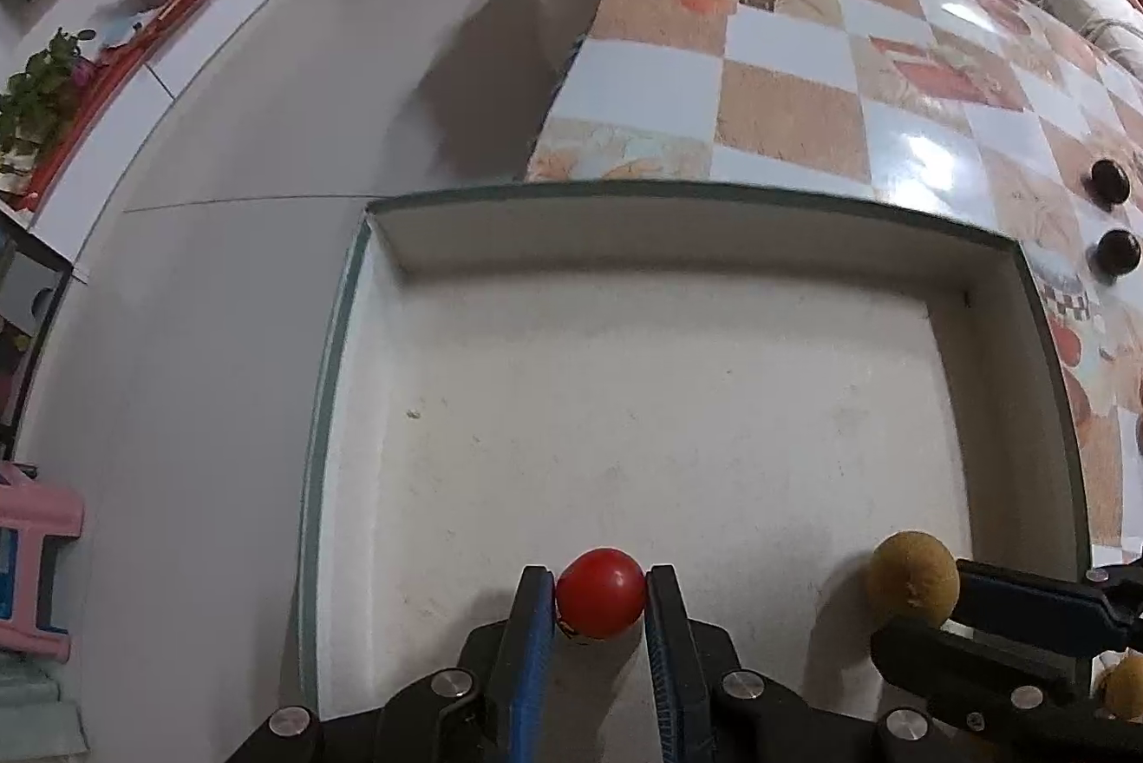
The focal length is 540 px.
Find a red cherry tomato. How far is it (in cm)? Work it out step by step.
Pixel: (602, 594)
Edge pixels: (600, 549), (600, 638)
Span in the image = 638 − 549 = 89 px
True span ≈ 2.0 cm
Distance = focal length × true span ÷ span in the image = 540 × 2.0 ÷ 89 = 12.1 cm
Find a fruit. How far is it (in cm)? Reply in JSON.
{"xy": [910, 578], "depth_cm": 11.2}
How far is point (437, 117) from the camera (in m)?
0.898
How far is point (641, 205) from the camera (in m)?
0.139
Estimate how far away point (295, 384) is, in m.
0.777
